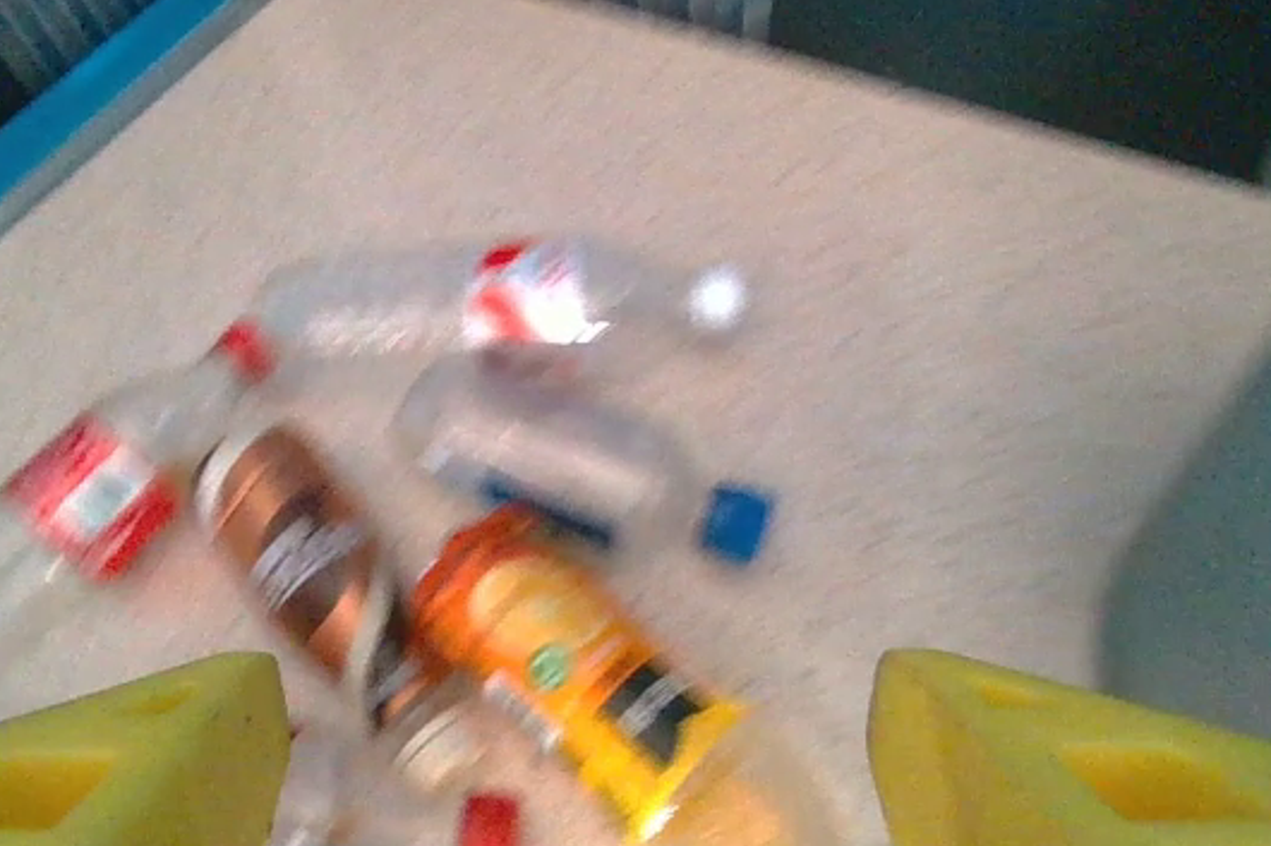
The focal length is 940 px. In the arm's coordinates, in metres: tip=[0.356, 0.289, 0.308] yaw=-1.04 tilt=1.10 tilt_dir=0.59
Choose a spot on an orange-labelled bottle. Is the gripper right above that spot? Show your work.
Orange-labelled bottle: pixel (583, 665)
Going straight down, the gripper lands: below the picture
Gap right in the picture ≈ -0.023 m
Gap up in the picture ≈ 0.081 m
Picture right, in the arm's axes = (cos(yaw), sin(yaw)) = (cos(-1.04), sin(-1.04)) = (0.506, -0.862)
Picture up, in the arm's axes = (-sin(yaw), cos(yaw)) = (0.862, 0.506)
Move = gap right × picture right + gap up × picture up = -0.023 × (0.506, -0.862) + 0.081 × (0.862, 0.506) = (0.058, 0.061) m
Goal = tip + move = (0.356, 0.289) + (0.058, 0.061) = (0.414, 0.350) m
Length of the move = √(0.058² + 0.061²) = 0.084 m
Lined up (within 0.02 m)? 0.084 ≥ 0.02, so no
